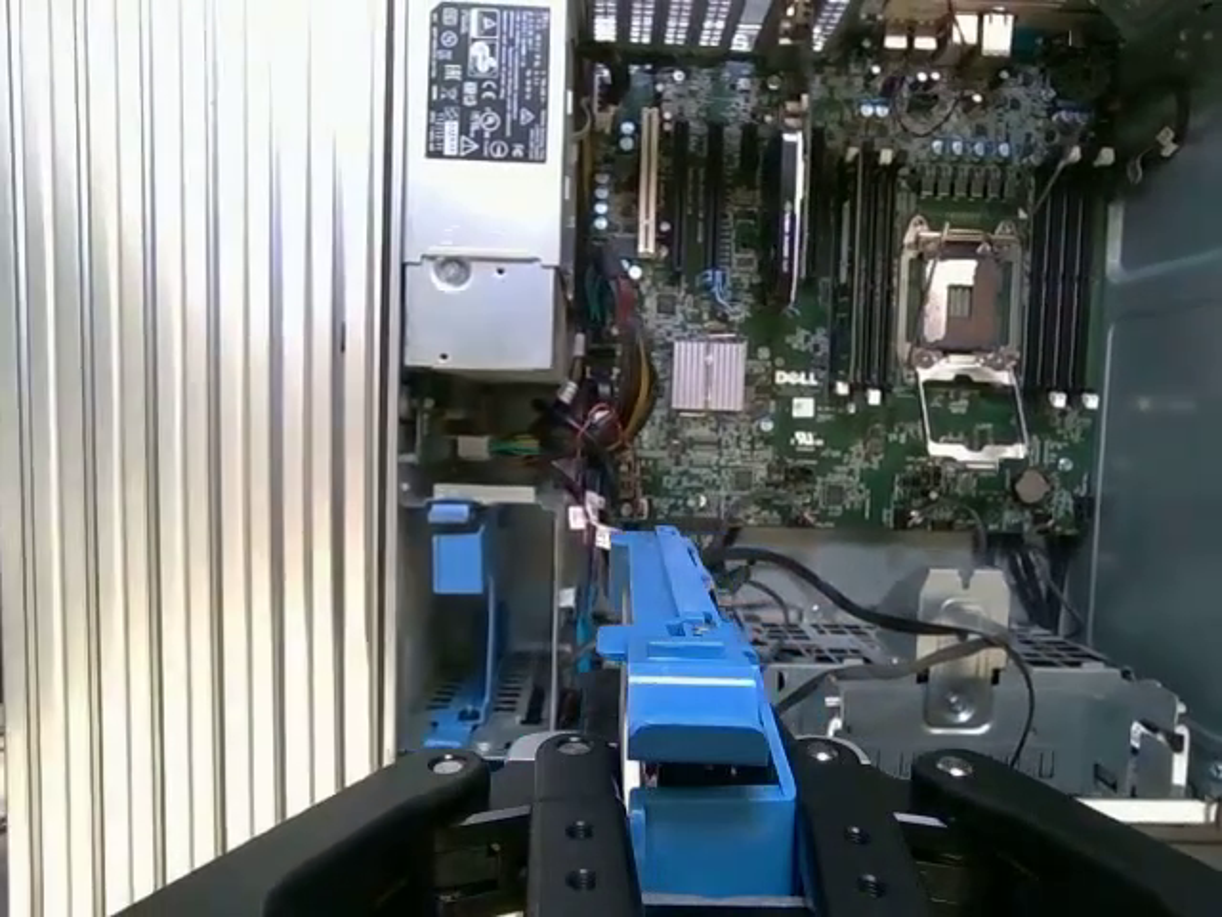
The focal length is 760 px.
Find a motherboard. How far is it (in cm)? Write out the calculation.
Pixel: (860, 253)
Opposite edges: (835, 526), (847, 58)
Apparent span = √((847 − 835)² + (526 − 58)²) = 468 px
Actual span ≈ 28.9 cm
Depth = focal length × actual span ÷ apparent span = 760 × 28.9 ÷ 468 = 46.9 cm
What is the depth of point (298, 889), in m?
0.081
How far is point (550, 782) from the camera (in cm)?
9.8
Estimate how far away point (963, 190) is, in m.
0.461
